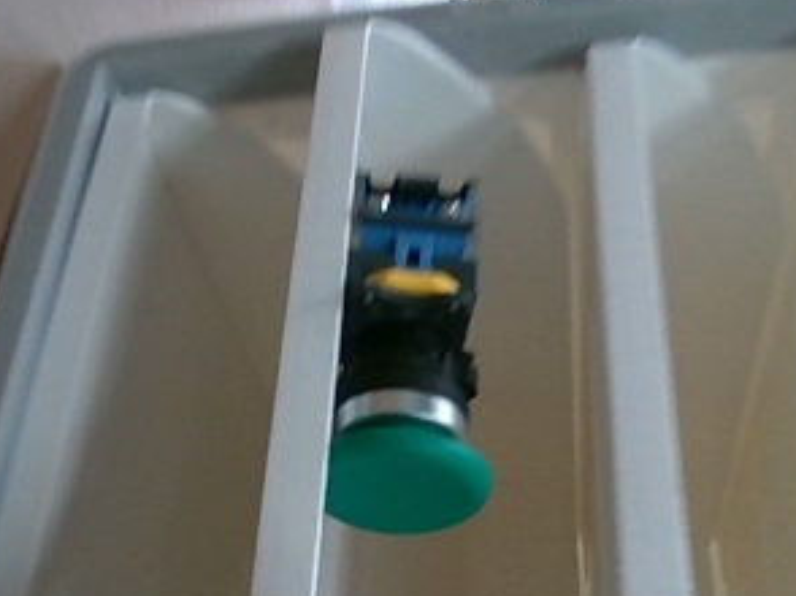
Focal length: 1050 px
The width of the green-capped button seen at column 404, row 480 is 1.2 in.
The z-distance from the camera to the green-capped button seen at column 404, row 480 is 8.0 in.
